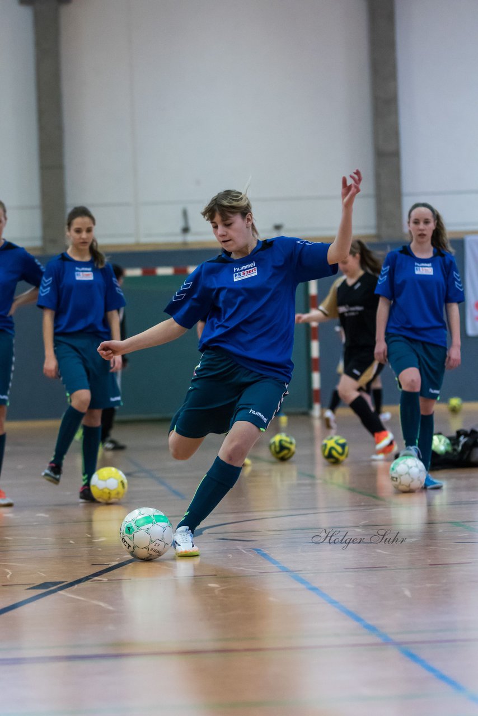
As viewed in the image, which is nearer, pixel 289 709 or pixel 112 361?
pixel 289 709

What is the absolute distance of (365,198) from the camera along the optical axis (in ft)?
92.9

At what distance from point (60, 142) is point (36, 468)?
40.0 ft

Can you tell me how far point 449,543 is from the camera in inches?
302

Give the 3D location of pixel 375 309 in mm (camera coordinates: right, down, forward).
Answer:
(1180, -419, 15664)

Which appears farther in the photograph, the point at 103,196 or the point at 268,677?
the point at 103,196

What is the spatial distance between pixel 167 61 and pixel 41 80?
2075 mm

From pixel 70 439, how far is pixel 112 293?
1.01 meters

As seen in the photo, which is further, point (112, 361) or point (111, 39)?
point (111, 39)

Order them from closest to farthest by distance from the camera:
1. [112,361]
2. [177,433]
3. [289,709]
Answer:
1. [289,709]
2. [177,433]
3. [112,361]

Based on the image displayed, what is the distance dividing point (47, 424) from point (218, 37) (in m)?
6.60

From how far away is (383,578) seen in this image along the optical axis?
6.46 metres

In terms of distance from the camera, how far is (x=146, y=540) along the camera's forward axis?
24.5ft

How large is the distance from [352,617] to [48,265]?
6.28 meters

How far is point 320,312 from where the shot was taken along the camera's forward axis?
589 inches

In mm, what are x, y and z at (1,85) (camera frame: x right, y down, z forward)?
(-3596, -4121, 27375)

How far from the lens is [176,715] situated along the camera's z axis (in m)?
3.97

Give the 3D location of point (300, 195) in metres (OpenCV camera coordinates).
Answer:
(0.97, -2.54, 28.28)

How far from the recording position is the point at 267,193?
28312 millimetres

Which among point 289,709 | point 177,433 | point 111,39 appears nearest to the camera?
point 289,709

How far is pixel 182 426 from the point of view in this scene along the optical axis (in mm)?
8109

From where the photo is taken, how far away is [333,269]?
26.1 feet

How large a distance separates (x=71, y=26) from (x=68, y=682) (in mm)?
23895
